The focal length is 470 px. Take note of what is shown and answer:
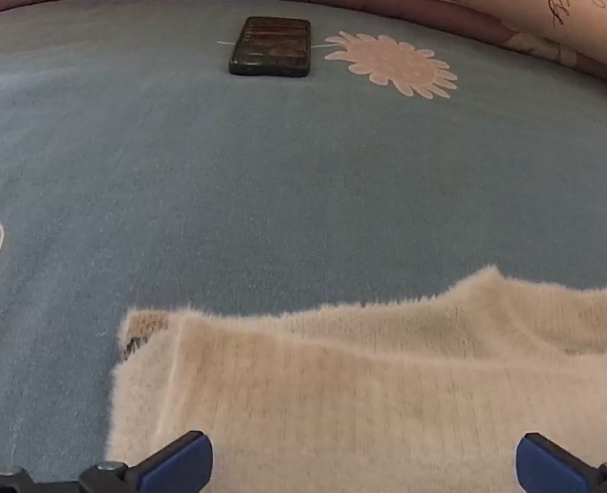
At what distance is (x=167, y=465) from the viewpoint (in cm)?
10.5

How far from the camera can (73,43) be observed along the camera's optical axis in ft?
1.533

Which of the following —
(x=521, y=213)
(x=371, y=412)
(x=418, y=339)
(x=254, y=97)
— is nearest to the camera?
(x=371, y=412)

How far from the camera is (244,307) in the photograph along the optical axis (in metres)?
0.251

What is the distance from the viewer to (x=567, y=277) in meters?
0.297

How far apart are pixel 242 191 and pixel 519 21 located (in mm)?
485

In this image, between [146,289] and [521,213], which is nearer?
[146,289]

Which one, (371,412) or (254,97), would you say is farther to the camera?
(254,97)

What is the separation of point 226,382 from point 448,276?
6.34 inches

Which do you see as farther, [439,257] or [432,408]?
[439,257]

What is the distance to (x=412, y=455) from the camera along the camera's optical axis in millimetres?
179

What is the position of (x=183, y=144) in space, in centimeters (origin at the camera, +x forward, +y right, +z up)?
(34.1, -9.0, 7.8)

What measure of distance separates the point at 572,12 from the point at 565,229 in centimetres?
39.8

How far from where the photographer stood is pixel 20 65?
0.431 m

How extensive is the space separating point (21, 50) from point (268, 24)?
0.299 metres

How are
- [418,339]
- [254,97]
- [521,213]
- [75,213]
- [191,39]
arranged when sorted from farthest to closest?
1. [191,39]
2. [254,97]
3. [521,213]
4. [75,213]
5. [418,339]

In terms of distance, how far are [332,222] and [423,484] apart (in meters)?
0.176

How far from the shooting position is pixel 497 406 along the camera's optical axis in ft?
0.639

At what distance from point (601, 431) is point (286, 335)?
16.1 centimetres

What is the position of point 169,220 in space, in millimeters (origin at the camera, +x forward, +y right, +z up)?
(288, -84, 18)

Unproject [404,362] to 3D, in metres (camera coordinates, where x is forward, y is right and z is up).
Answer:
(0.212, 0.047, -0.054)

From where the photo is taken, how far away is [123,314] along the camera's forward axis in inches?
9.45

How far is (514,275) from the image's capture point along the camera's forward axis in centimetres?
29.0
